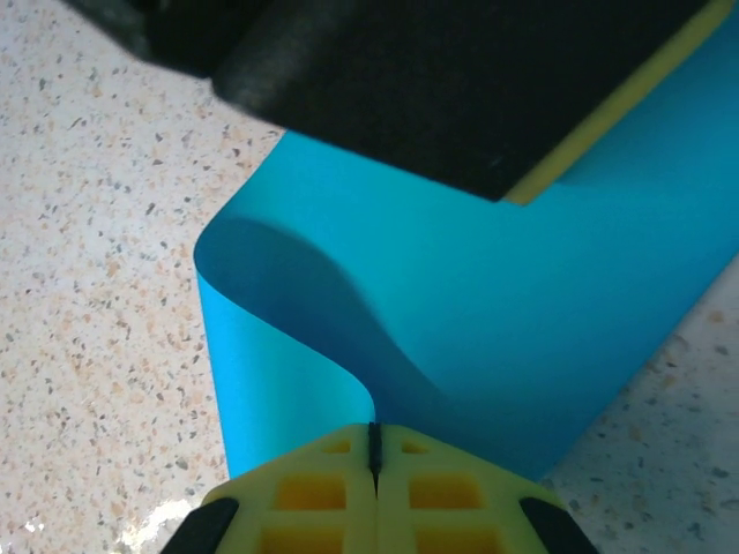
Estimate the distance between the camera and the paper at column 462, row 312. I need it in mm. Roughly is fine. 94 millimeters
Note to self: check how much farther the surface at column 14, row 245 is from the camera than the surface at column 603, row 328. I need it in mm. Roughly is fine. 80 millimeters
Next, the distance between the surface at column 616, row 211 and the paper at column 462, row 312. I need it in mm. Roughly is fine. 35 millimeters
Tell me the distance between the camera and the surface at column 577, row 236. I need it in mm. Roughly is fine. 87 millimeters
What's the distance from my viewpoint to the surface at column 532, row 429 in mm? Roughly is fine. 90 millimeters
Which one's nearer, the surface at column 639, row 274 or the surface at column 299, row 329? the surface at column 639, row 274
